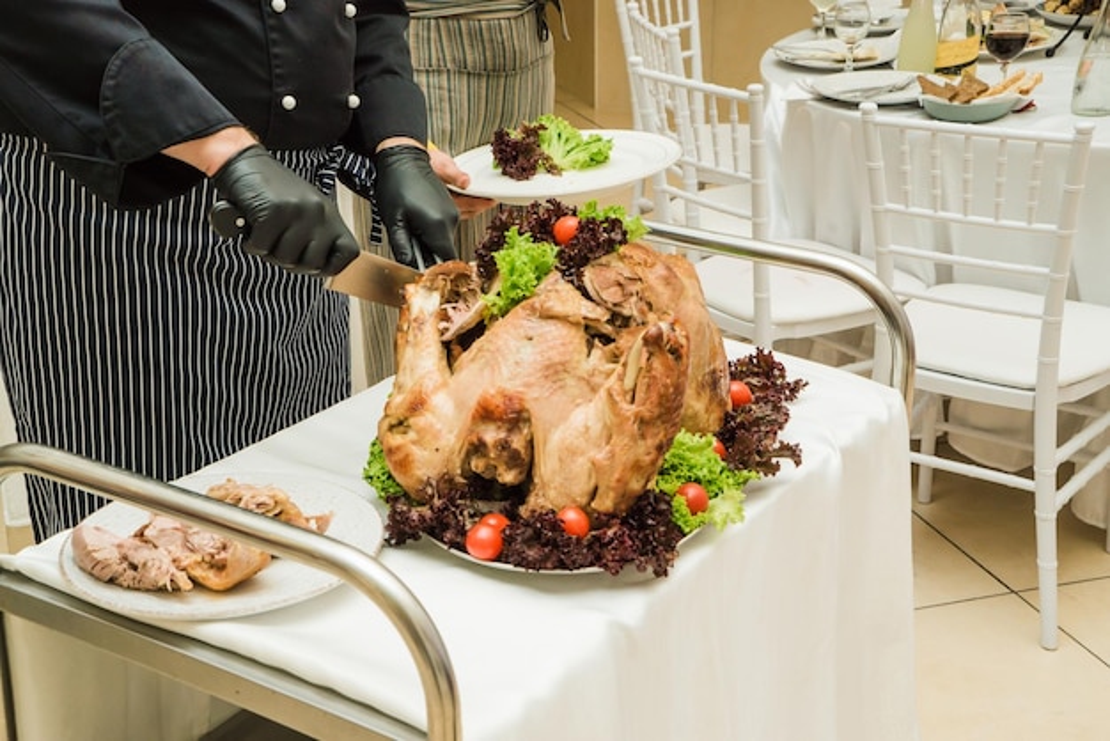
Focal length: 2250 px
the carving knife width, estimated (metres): 0.05
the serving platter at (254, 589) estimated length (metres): 0.31
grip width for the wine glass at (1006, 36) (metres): 0.09
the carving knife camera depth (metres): 2.48
